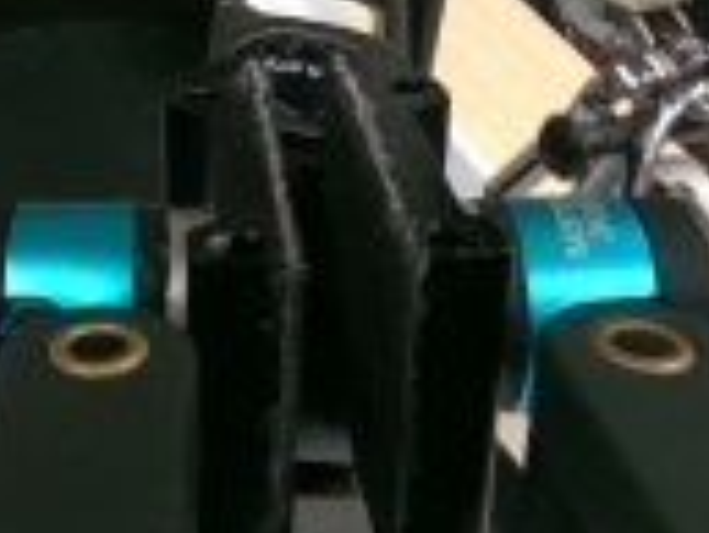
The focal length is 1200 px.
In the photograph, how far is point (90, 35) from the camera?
42.5cm

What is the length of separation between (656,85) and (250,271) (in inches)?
3.92

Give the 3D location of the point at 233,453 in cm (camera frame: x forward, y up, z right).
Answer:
(8.2, -1.2, -0.8)

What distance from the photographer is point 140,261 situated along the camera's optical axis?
86mm

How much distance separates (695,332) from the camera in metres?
0.07

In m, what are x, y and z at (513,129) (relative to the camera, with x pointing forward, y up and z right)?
(0.455, 0.052, 0.058)

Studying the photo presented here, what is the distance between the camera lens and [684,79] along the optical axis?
165mm

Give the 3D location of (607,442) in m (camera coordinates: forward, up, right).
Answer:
(0.067, -0.009, 0.013)

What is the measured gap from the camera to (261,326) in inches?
3.18

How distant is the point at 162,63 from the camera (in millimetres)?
422

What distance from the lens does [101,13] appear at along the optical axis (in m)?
0.43

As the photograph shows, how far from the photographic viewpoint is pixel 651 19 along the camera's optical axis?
173 mm

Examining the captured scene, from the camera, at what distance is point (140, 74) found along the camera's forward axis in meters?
0.42

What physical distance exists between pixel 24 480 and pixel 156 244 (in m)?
0.03
